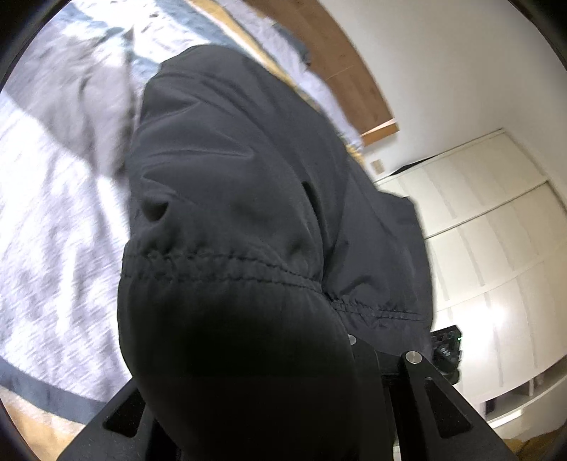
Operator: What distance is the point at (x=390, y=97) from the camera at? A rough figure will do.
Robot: The camera is 4 ft from the point at (x=390, y=97).
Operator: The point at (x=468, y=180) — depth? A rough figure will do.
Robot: The depth is 4 ft.
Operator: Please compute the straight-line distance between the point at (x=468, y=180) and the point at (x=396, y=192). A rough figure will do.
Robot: Around 2 ft.
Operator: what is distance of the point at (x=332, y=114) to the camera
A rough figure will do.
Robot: 4 ft.
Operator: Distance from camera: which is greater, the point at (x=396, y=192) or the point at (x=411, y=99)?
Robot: The point at (x=396, y=192), it's more distant.
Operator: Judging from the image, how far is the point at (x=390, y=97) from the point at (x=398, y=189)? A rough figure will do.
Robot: roughly 3 ft
